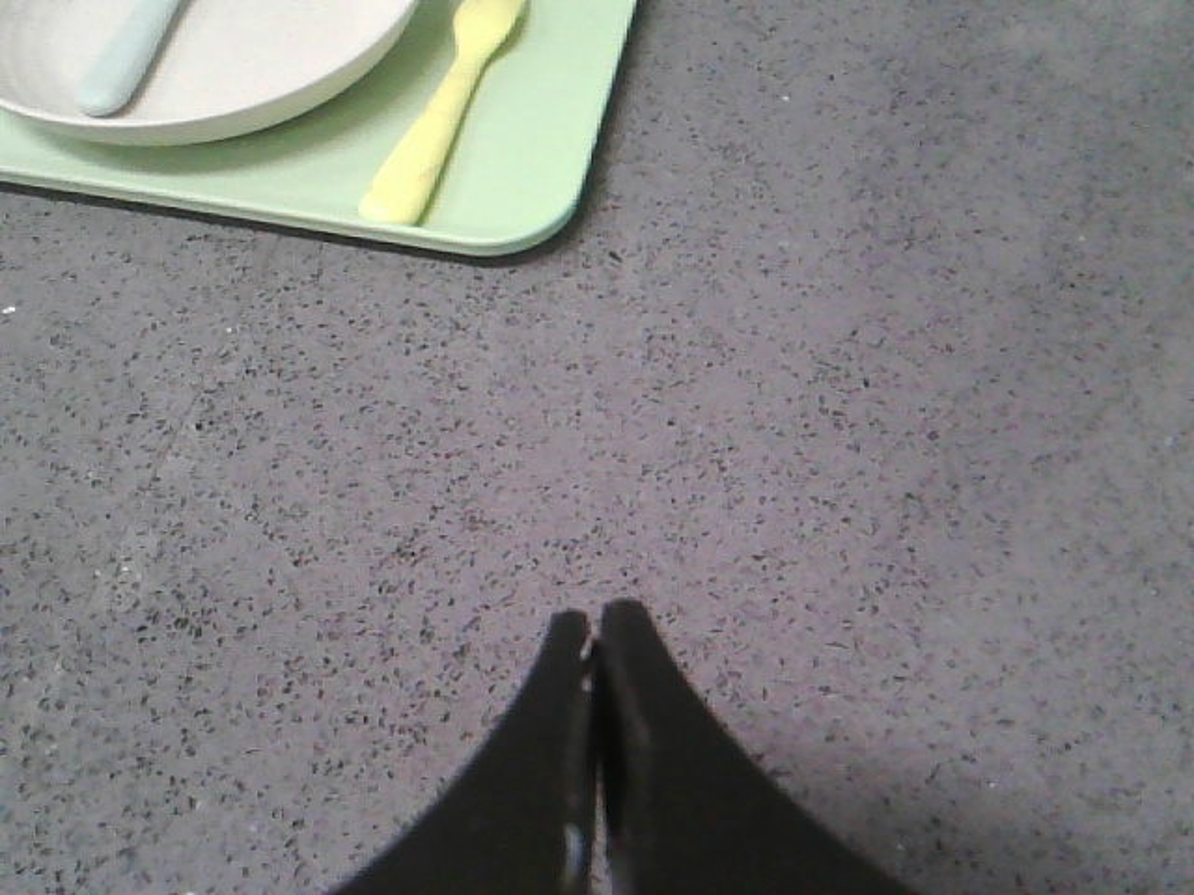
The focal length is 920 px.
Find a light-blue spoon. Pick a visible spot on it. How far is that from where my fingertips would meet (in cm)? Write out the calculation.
Where the fingertips would meet: pixel (614, 677), depth ≈ 11.7 cm
Light-blue spoon: pixel (114, 79), depth ≈ 36.7 cm
Ahead = object depth − fingertip depth = 36.7 − 11.7 = 25.0 cm
Right of the fingertips ≈ -19.1 cm
Down from the fingertips ≈ -16.9 cm
Total distance = √(ahead² + right² + down²) = √(25.0² + (-19.1)² + (-16.9)²) = 35.7 cm
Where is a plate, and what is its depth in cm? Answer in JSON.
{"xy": [243, 66], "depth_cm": 38.6}
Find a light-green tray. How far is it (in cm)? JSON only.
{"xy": [301, 176], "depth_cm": 35.1}
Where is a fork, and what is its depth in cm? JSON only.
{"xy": [403, 181], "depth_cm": 34.5}
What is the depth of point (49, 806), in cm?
23.2
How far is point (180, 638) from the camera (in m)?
0.255
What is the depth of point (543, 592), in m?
0.262
